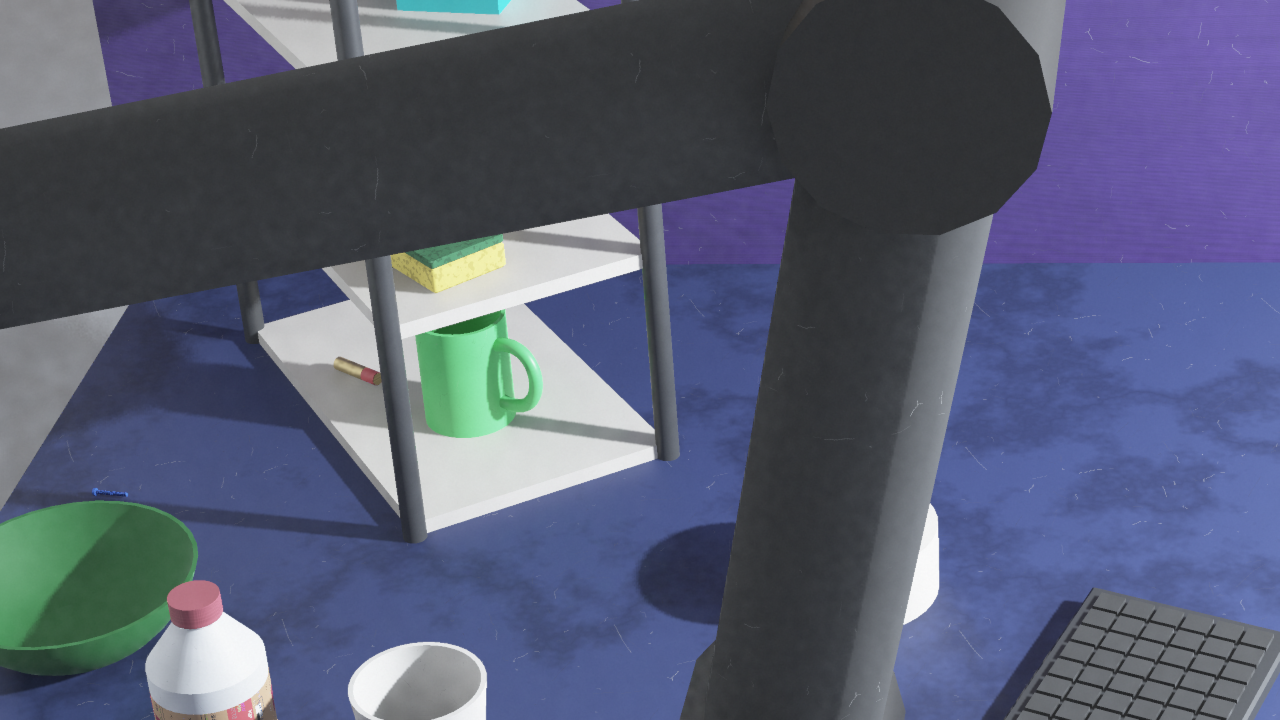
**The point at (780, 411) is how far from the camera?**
3.5 feet

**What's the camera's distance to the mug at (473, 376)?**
6.0 feet

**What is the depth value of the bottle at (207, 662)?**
4.8 feet

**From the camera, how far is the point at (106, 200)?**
3.3 feet

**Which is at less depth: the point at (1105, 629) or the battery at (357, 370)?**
the point at (1105, 629)

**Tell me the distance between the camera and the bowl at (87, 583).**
5.7 feet

